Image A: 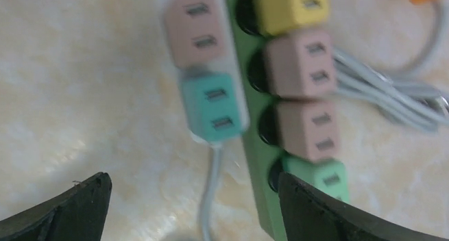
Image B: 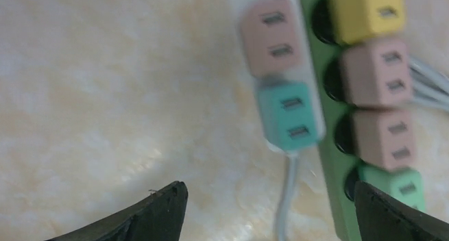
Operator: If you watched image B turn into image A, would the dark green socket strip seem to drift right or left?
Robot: Left
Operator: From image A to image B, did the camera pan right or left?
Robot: Left
